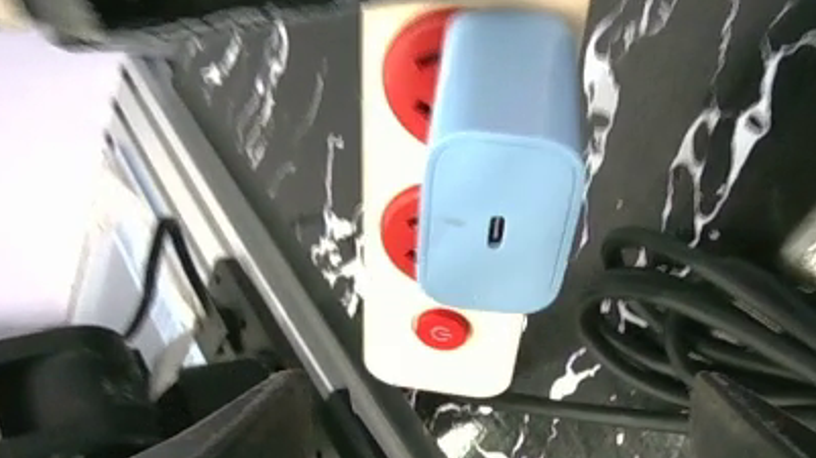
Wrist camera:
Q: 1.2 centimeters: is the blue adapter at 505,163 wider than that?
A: Yes
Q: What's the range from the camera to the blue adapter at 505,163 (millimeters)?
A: That's 131 millimeters.
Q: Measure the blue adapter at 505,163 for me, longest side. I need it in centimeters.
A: 5.7 centimeters, roughly.
